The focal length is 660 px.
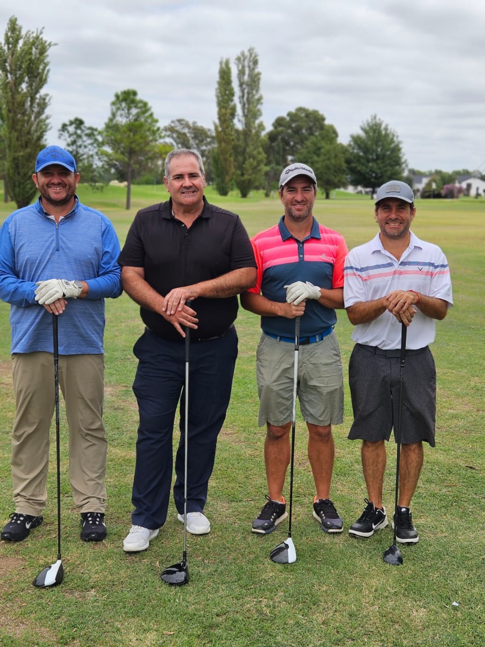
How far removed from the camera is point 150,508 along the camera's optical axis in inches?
165

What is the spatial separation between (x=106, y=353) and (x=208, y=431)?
485cm

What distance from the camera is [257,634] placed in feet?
10.5

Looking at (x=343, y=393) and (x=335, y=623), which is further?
(x=343, y=393)

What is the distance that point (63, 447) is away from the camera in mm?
5719

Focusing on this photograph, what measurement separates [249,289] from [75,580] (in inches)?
80.1

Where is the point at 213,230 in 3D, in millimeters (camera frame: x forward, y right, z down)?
(4152, -180, -583)

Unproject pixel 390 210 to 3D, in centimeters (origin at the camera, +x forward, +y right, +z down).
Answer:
(411, 92, -70)

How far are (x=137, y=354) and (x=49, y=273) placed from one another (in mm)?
765

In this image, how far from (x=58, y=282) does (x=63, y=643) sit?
194 cm

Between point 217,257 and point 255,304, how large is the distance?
43 cm

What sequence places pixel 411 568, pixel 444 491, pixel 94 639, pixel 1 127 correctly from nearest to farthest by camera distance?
pixel 94 639
pixel 411 568
pixel 444 491
pixel 1 127

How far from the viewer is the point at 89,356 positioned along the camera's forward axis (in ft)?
14.2

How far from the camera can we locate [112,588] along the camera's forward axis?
11.8ft

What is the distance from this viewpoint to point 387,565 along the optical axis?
3846mm

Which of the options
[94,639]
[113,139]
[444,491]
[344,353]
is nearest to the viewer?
[94,639]

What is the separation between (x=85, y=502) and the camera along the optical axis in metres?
4.34

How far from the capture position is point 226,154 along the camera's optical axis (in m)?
69.4

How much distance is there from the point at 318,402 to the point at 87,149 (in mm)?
54535

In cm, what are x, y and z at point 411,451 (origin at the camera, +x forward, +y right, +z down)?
(427, 109, 82)

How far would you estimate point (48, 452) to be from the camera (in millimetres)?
4391

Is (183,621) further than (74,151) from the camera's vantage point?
No
